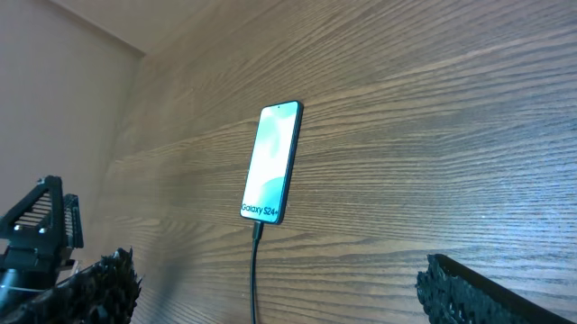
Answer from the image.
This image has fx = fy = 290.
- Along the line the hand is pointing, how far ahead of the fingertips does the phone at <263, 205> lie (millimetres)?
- The phone at <263, 205> lies ahead of the gripper tips, along the gripper axis, by 237 millimetres.
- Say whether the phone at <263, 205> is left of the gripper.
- Yep
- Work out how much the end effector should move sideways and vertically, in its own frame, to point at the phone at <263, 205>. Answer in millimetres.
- In the gripper frame, pointing the fingers straight at the phone at <263, 205> calls for a shift of 29 millimetres to the left and 131 millimetres down.
